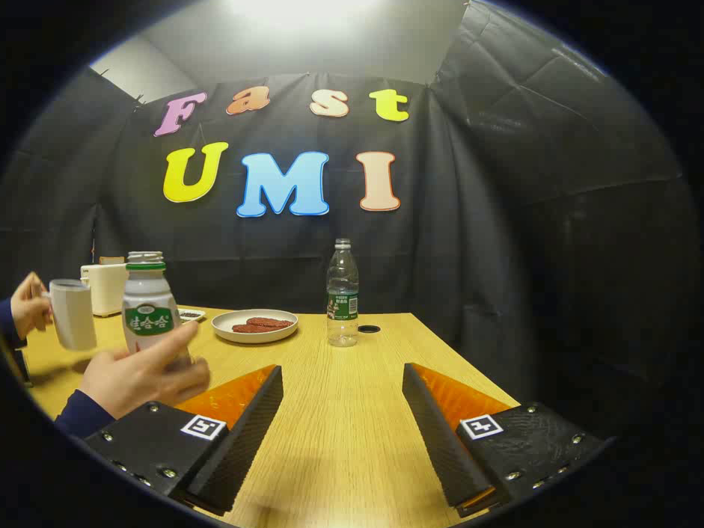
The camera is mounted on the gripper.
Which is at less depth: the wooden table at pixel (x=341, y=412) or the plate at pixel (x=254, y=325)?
The wooden table.
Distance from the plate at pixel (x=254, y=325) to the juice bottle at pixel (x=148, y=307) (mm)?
Approximately 385 mm.
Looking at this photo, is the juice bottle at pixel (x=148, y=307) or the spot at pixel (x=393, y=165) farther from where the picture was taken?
The spot at pixel (x=393, y=165).
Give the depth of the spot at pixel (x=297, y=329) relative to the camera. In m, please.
Approximately 0.572 m.
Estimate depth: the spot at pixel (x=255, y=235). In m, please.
Approximately 0.886 m.
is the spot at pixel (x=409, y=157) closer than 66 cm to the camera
No.
